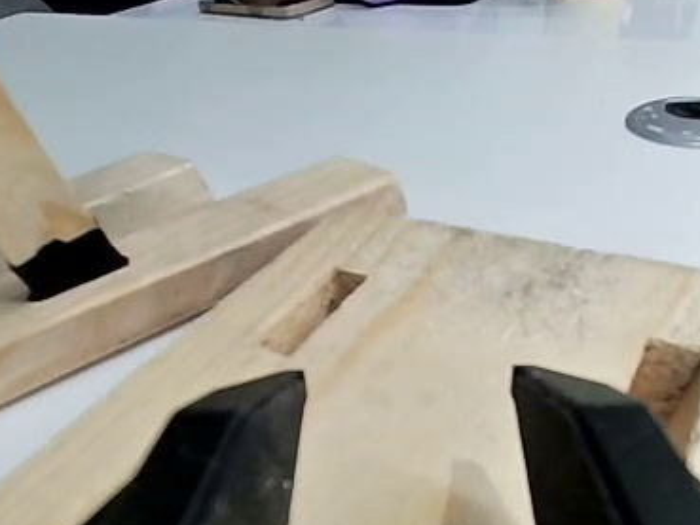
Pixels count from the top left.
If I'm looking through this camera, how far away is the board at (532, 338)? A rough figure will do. The camera is 0.13 m from the board at (532, 338).
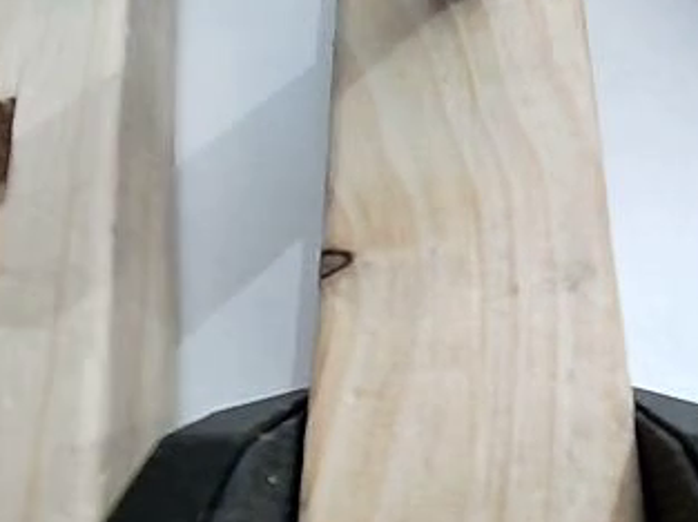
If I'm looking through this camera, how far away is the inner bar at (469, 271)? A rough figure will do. The camera is 0.09 m from the inner bar at (469, 271).
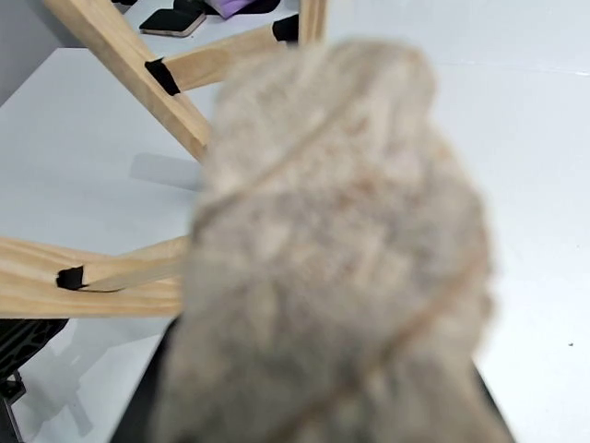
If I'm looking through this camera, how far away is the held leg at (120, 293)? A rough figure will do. The camera is 0.14 m from the held leg at (120, 293).
